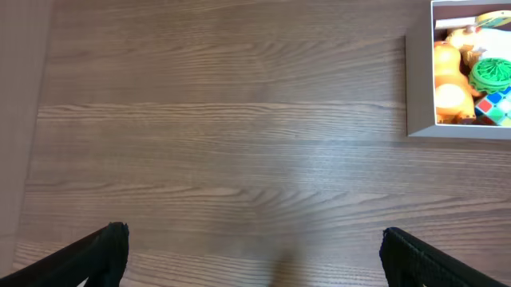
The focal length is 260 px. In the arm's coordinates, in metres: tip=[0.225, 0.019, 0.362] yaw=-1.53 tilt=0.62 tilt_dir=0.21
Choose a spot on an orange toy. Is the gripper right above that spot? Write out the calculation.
Orange toy: pixel (455, 92)
Where the gripper would land: (280, 196)
Offset right in the picture: about 0.261 m
Offset up in the picture: about 0.159 m
Picture right, in the arm's axes = (cos(yaw), sin(yaw)) = (cos(-1.53), sin(-1.53)) = (0.041, -0.999)
Picture up, in the arm's axes = (-sin(yaw), cos(yaw)) = (0.999, 0.041)
Move = offset right * picture right + offset up * picture up = 0.261 * (0.041, -0.999) + 0.159 * (0.999, 0.041) = (0.170, -0.254) m
Target = tip + move = (0.225, 0.019) + (0.170, -0.254) = (0.395, -0.235) m
Length of the move = sqrt(0.170^2 + (-0.254)^2) = 0.306 m
Lined up (within 0.02 m)? 0.306 >= 0.02, so no
